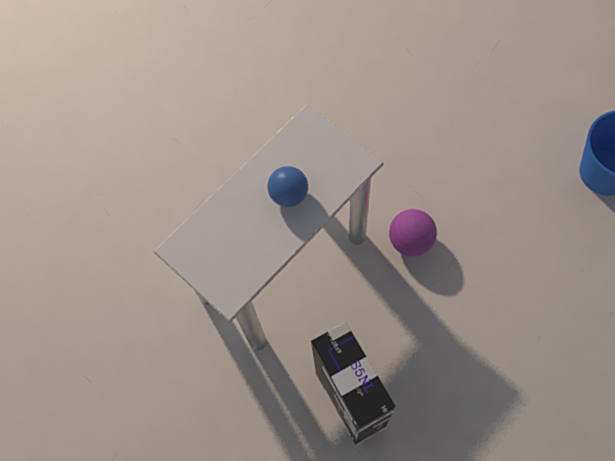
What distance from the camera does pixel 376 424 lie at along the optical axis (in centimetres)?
72.3

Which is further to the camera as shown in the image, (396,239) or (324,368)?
(396,239)

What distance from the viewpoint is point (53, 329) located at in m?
0.874

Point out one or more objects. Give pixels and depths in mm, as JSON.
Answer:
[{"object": "ball", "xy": [413, 232], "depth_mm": 843}, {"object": "box", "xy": [351, 383], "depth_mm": 671}]

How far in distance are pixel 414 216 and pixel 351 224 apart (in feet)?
0.240

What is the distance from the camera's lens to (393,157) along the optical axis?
941 mm

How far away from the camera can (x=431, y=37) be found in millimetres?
1007

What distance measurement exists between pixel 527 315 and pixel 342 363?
28.9 cm

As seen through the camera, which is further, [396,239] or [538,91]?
[538,91]

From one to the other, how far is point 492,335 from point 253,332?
0.282 m

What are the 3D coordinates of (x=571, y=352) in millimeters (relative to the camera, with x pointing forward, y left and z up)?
(839, -303, -140)

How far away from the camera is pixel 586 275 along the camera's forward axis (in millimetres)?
872

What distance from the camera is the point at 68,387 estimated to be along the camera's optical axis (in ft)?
2.781

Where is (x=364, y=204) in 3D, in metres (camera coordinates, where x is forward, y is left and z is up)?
(0.788, -0.061, 0.028)

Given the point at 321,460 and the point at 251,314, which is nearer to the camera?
the point at 251,314

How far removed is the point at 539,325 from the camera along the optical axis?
33.56 inches

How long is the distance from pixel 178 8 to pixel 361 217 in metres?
0.446

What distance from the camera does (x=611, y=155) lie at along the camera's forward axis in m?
0.926
